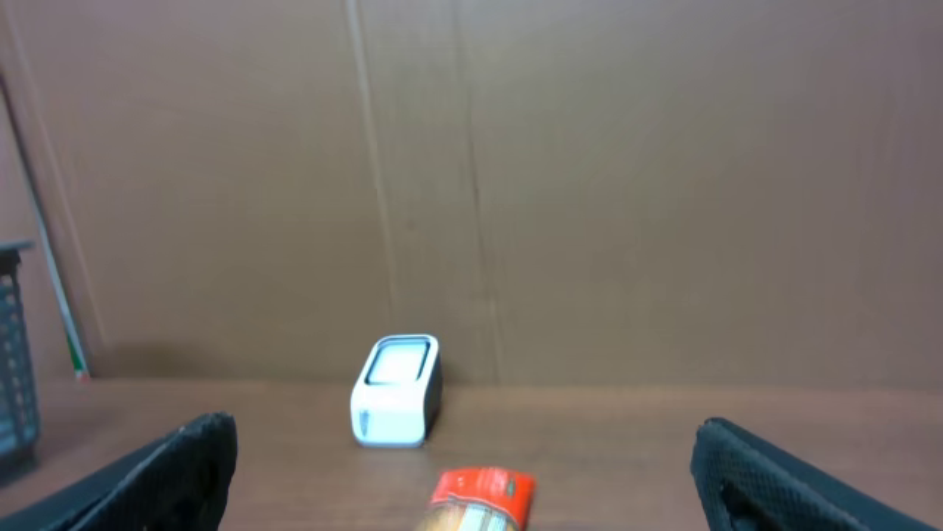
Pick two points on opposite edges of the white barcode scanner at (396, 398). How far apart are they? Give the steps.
Actual size ≈ 14.3 cm
Edges: (396, 335), (396, 446)
Size in the image = 446 - 335 = 111 px
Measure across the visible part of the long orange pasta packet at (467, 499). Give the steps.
Actual size ≈ 8.4 cm
Edges: (432, 499), (531, 499)
Size in the image = 531 - 432 = 99 px
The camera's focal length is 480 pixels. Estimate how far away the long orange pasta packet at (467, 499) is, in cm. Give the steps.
Depth = focal length · actual size / size in the image = 480 · 8.4 / 99 = 40.7 cm
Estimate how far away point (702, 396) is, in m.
0.565
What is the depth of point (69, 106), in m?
0.807
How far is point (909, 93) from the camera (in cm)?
47.5
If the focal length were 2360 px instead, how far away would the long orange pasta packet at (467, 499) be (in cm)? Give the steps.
Depth = focal length · actual size / size in the image = 2360 · 8.4 / 99 = 200.2 cm
